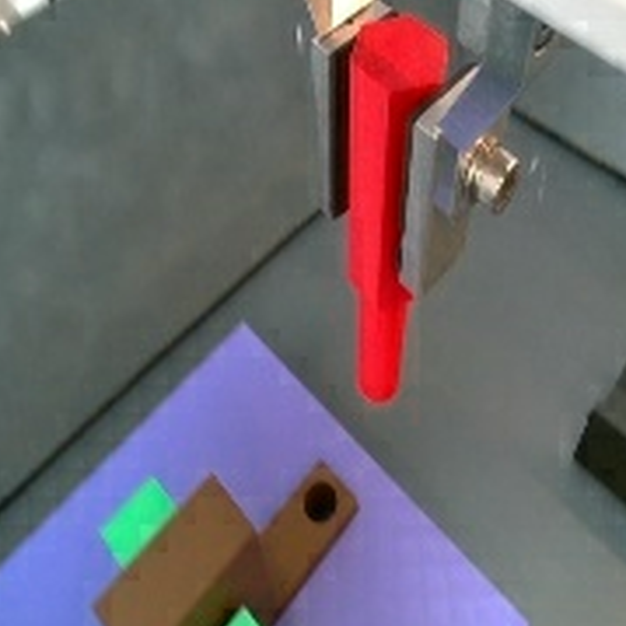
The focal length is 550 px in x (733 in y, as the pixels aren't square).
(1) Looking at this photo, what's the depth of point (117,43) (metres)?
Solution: About 0.435 metres.
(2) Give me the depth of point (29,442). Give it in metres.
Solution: About 0.399 metres.
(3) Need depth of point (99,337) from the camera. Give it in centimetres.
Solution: About 42.3 centimetres.
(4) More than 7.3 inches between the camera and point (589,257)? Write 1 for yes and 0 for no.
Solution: 1
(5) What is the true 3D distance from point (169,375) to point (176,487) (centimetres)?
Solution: About 12.3 centimetres.
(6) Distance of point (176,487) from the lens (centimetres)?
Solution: About 32.9 centimetres.
